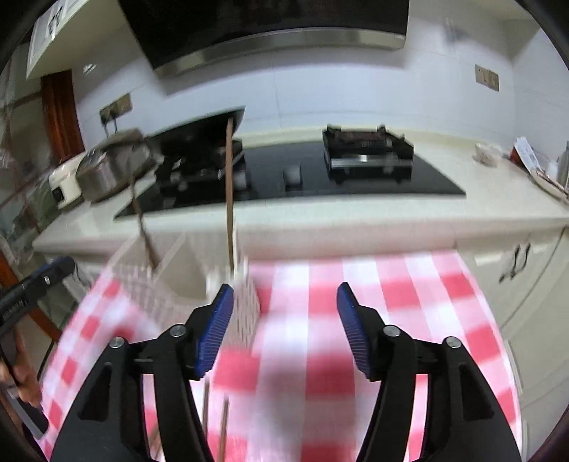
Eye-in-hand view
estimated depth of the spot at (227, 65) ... 24.5in
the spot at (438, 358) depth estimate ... 2.3in
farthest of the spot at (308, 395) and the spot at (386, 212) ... the spot at (386, 212)
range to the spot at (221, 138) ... 19.5in
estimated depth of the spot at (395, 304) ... 10.9in
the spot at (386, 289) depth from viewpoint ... 11.9in
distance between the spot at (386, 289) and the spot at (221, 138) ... 19.3in
